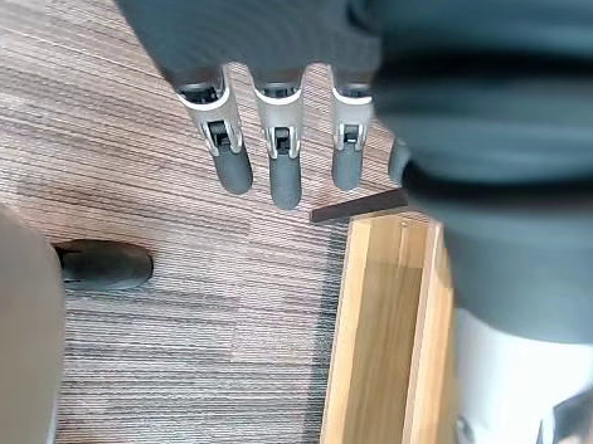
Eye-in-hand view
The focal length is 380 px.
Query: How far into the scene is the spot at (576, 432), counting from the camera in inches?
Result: 2.5 inches
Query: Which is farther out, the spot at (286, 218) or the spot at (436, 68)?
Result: the spot at (286, 218)
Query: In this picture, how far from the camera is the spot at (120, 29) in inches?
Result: 20.7 inches
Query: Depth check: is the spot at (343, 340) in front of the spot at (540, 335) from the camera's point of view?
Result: no
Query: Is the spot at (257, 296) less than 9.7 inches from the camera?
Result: no
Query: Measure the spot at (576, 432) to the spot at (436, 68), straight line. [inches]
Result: 2.6 inches
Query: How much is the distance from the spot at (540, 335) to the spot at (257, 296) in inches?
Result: 21.4 inches
